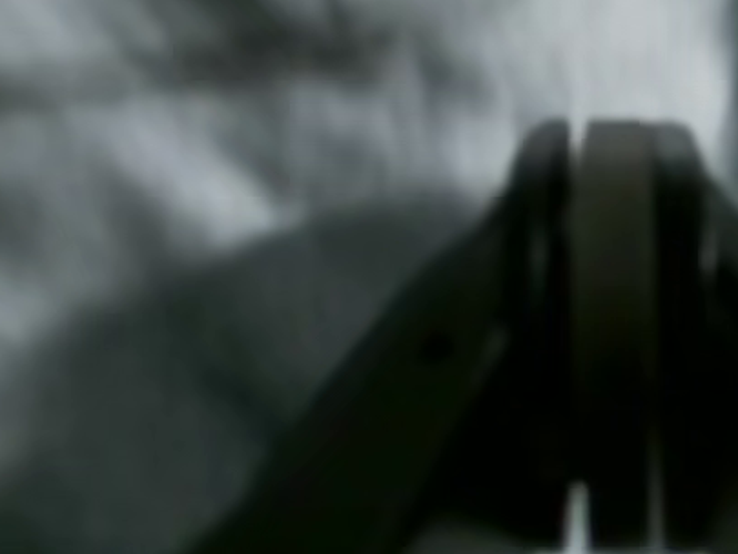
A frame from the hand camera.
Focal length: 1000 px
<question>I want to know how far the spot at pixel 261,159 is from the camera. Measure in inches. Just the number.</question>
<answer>5.2</answer>
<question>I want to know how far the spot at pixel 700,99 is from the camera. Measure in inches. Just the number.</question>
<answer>5.9</answer>
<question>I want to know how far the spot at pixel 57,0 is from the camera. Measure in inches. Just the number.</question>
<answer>5.0</answer>
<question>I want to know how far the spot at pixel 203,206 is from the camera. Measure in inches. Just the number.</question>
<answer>5.2</answer>
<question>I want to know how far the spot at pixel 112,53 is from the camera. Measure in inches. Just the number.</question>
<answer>5.0</answer>
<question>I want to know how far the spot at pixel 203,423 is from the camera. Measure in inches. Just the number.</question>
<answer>5.2</answer>
